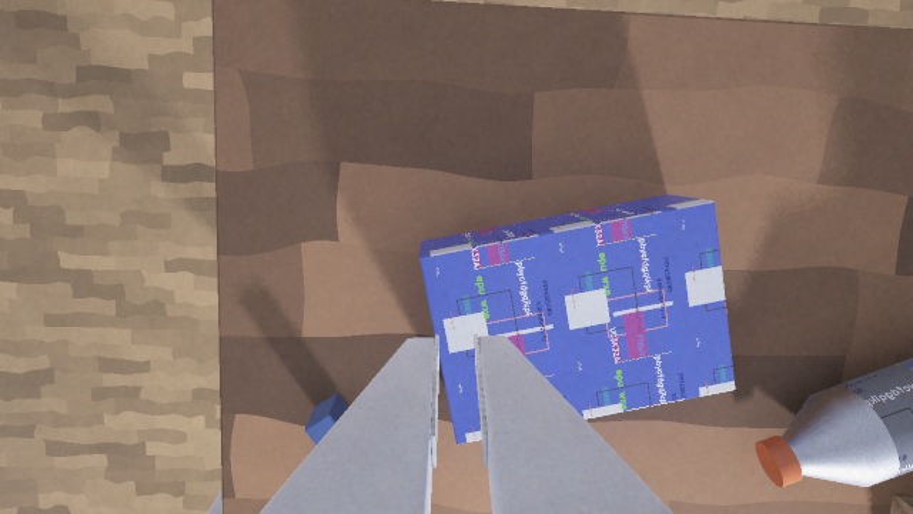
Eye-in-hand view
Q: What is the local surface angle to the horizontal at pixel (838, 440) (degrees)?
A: 45
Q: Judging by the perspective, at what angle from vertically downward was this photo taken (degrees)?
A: 10
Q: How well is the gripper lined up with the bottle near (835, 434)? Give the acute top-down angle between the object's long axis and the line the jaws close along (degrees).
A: 19
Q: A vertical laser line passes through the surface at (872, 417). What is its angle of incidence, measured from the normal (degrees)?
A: 46
